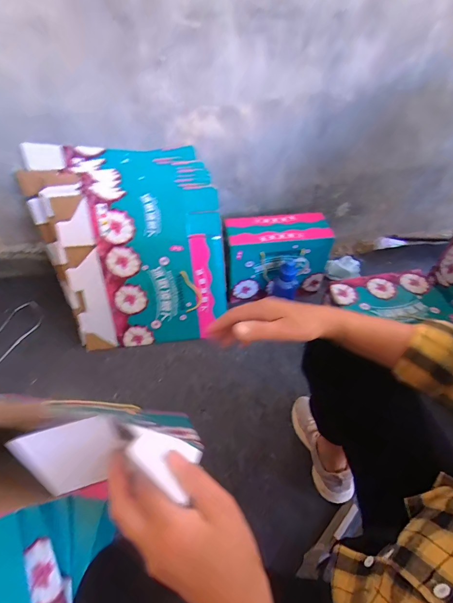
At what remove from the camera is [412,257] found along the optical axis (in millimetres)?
1304

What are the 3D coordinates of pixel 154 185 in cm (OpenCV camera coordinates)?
(-20.4, -33.2, 91.2)

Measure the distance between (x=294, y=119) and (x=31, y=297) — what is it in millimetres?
1080

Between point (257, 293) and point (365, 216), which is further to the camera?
point (365, 216)

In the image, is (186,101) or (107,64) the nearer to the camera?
(107,64)

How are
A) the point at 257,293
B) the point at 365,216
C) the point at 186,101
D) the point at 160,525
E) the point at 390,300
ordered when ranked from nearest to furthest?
the point at 160,525 → the point at 186,101 → the point at 390,300 → the point at 257,293 → the point at 365,216

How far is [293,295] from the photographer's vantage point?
45.35 inches

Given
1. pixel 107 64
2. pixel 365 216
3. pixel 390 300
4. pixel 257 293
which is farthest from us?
pixel 365 216

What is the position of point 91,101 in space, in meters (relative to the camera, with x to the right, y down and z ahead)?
(-0.338, -0.504, 0.816)

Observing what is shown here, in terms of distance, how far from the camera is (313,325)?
14.24 inches

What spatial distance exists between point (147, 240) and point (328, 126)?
708 millimetres

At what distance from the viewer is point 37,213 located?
0.917 meters

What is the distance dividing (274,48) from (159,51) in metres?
0.309

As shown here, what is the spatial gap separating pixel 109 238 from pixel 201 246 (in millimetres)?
266

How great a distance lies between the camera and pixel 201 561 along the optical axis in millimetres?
207

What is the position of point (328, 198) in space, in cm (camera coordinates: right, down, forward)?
(39.1, -39.4, 119.8)

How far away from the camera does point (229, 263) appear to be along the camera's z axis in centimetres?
103.4

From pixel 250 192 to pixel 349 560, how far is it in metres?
1.029

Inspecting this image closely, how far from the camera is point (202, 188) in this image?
0.916m

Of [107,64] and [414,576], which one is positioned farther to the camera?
[107,64]

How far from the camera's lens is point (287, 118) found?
3.104ft

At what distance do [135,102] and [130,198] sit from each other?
243 millimetres

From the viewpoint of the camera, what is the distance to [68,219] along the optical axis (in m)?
0.896
